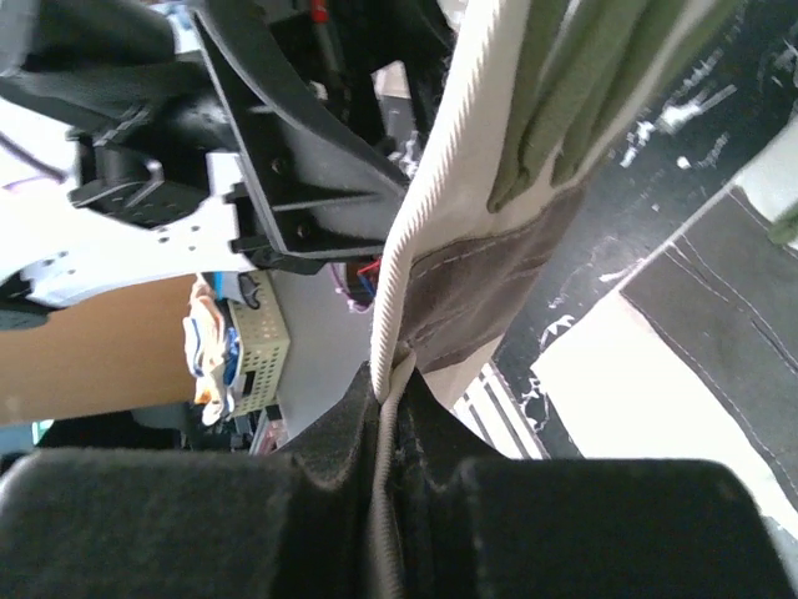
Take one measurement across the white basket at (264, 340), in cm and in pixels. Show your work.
Physical span: about 7.8 cm
Opposite edges: (240, 344), (289, 343)
Span in the image = sqrt((289 - 240)^2 + (344 - 343)^2) = 49 px
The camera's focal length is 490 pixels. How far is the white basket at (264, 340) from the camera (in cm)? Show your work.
Distance = focal length * physical span / span in the image = 490 * 7.8 / 49 = 78.0 cm
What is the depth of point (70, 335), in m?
1.191
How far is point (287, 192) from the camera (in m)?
0.195
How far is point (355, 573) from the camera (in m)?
0.064
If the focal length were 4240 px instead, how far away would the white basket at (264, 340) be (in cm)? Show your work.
Distance = focal length * physical span / span in the image = 4240 * 7.8 / 49 = 674.9 cm
